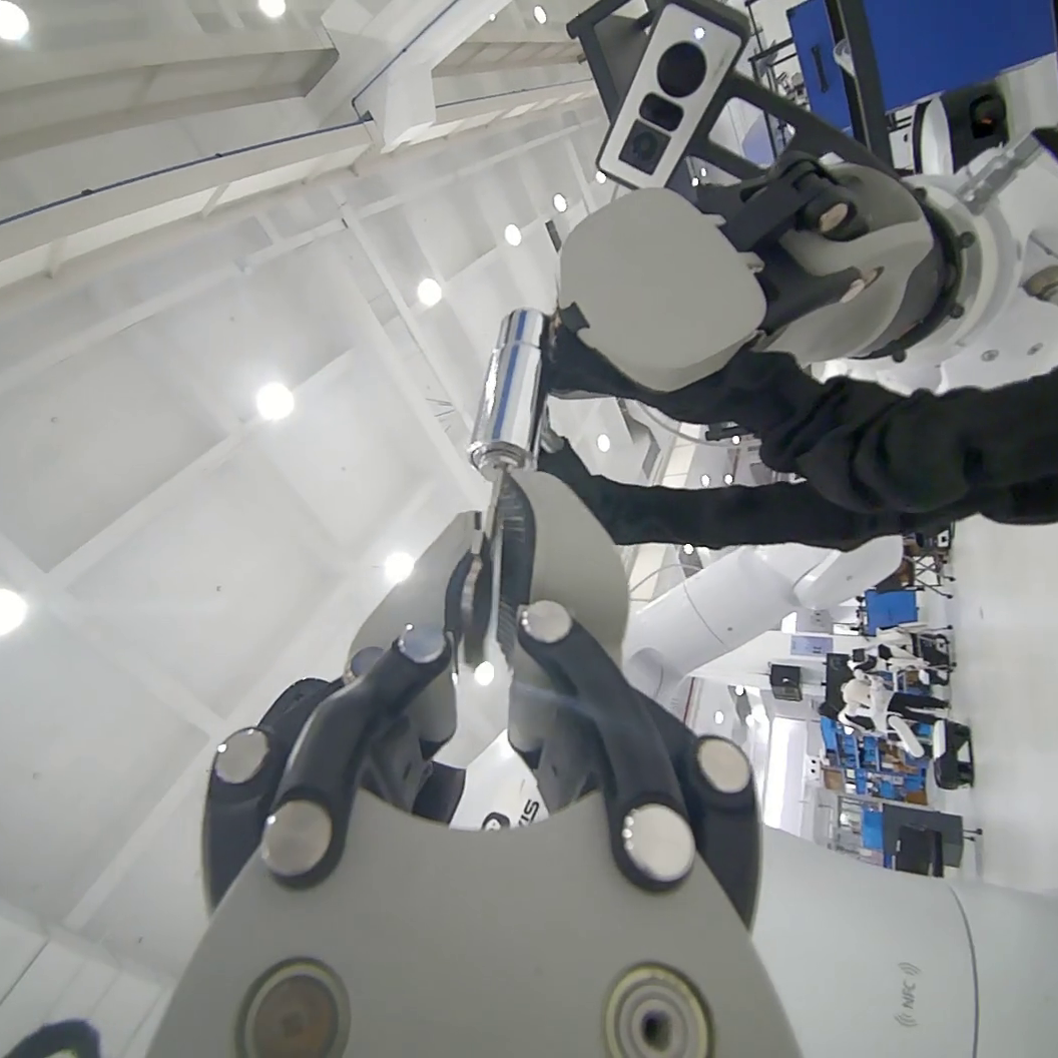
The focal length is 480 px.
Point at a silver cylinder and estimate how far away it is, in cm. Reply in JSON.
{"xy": [507, 420], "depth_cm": 12.5}
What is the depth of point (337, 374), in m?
3.469
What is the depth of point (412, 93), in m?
3.343
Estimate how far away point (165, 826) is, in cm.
255.9
